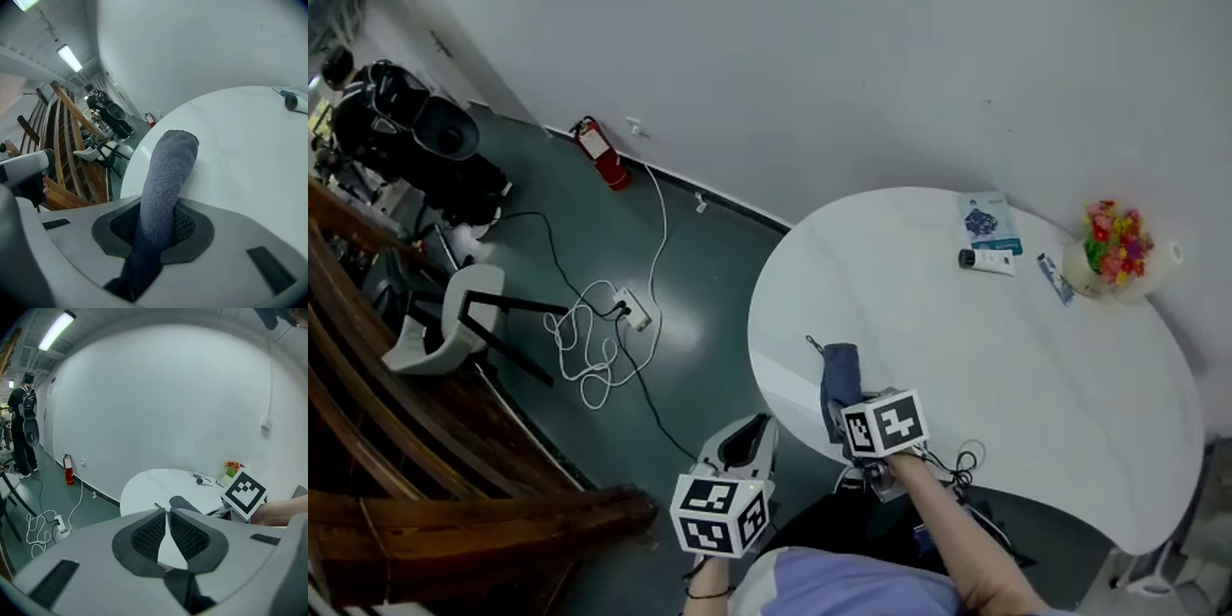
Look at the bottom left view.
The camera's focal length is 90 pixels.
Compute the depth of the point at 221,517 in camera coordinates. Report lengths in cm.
11.8 centimeters.

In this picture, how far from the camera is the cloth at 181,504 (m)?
0.225 meters.

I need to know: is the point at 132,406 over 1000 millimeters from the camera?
Nope.

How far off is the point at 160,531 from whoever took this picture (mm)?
89 millimeters.

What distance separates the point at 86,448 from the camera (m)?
1.026 meters.

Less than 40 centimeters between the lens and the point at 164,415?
Nope.

